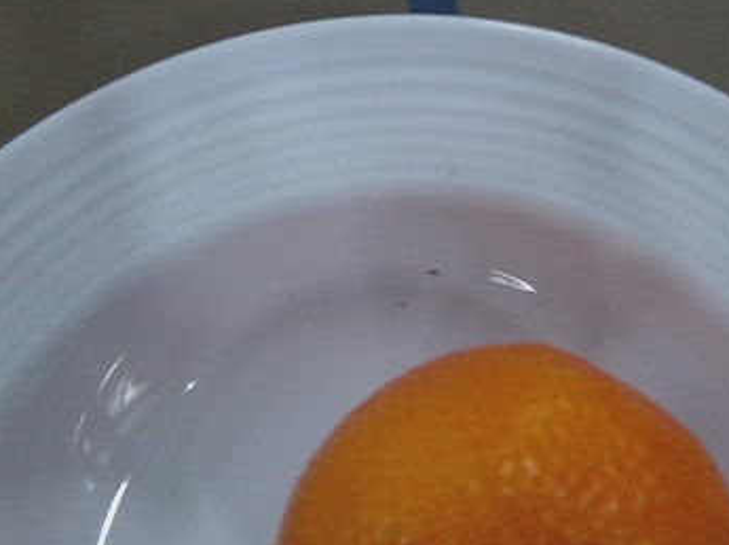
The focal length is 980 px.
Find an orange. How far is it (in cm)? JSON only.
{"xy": [508, 489], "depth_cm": 12.7}
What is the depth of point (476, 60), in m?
0.164
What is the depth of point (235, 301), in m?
0.170
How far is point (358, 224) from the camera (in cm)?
16.8
